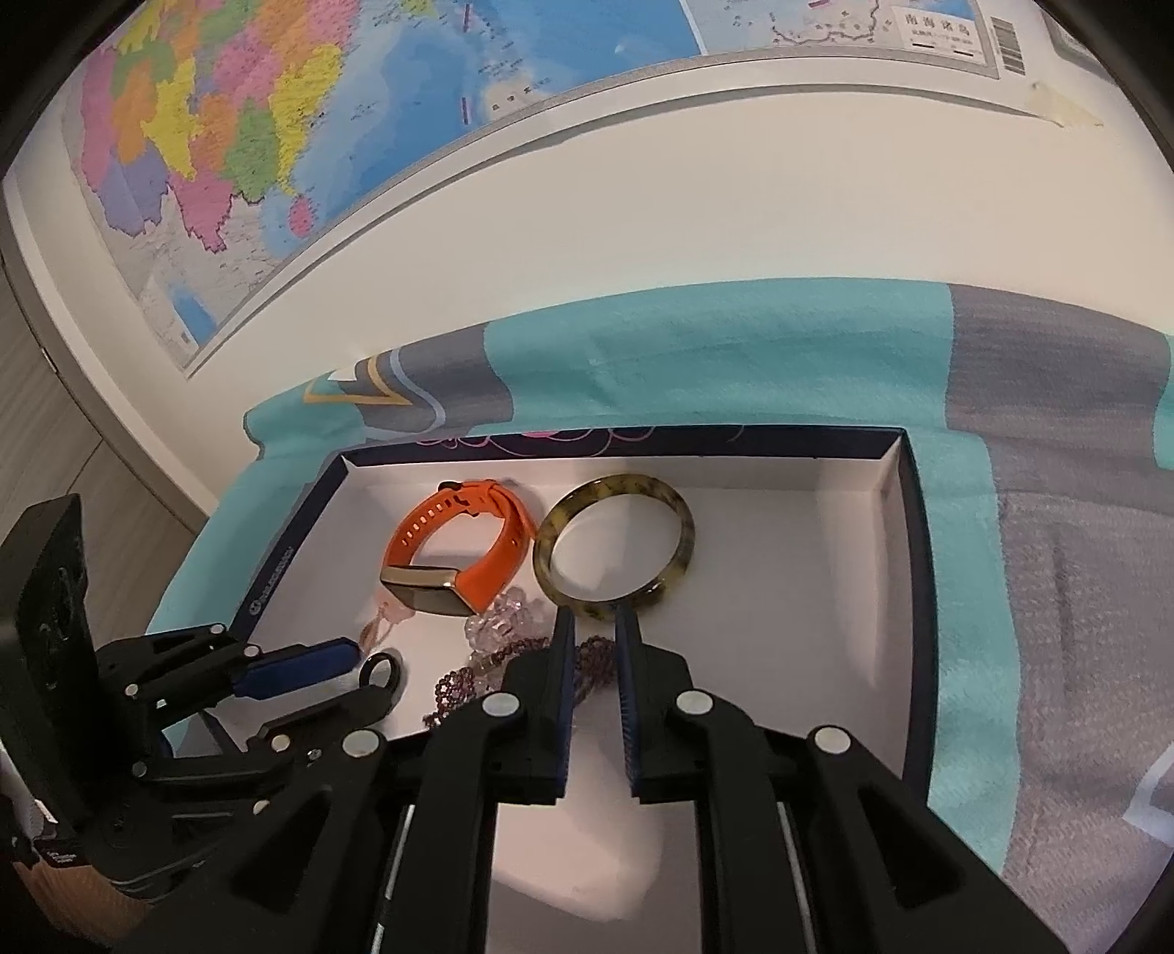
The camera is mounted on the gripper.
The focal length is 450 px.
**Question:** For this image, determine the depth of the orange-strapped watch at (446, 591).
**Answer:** Maybe 15.9 cm.

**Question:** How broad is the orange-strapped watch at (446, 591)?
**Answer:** It measures about 6.5 cm.

